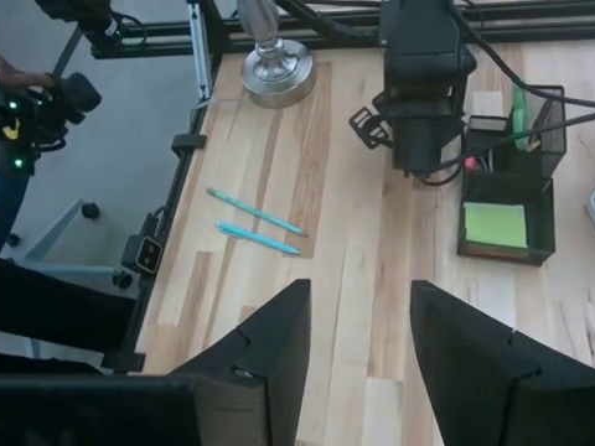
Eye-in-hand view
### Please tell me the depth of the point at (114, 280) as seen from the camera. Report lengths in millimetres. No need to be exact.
1576 mm.

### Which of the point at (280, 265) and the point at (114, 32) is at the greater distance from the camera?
The point at (114, 32).

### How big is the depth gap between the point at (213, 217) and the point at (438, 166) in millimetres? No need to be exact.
181 mm.

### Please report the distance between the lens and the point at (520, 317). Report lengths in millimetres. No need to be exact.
473 mm.

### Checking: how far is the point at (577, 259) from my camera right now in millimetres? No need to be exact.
486 mm.

